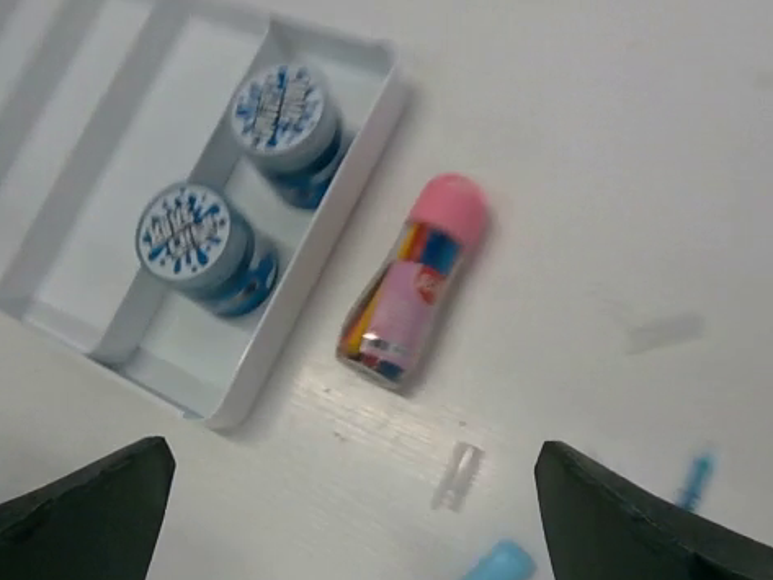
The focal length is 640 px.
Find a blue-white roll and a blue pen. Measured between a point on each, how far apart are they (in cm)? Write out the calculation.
Blue-white roll: pixel (286, 124), depth ~ 37.2 cm
Blue pen: pixel (700, 469), depth ~ 35.2 cm
Gap across the image ~ 30.4 cm
Depth gap = 37.2 - 35.2 = 2.0 cm
Total distance = sqrt(gap across the image**2 + depth gap**2) = sqrt(30.4**2 + 2.0**2) = 30.5 cm
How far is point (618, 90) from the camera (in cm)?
40.8
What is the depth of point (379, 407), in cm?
40.0
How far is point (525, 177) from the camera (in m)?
0.410
